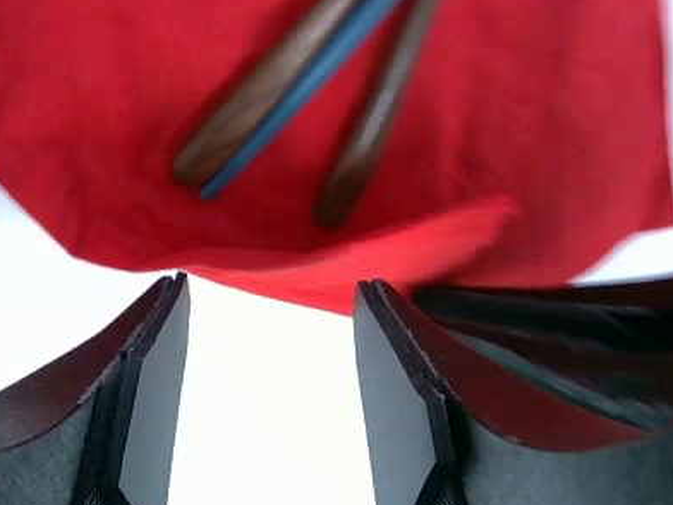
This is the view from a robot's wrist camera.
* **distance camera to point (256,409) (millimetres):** 231
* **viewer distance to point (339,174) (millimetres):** 185
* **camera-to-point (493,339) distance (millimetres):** 202
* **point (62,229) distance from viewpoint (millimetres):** 151
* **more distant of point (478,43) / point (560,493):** point (478,43)
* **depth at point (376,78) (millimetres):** 176
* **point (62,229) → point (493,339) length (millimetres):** 124
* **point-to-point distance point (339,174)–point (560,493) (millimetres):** 142
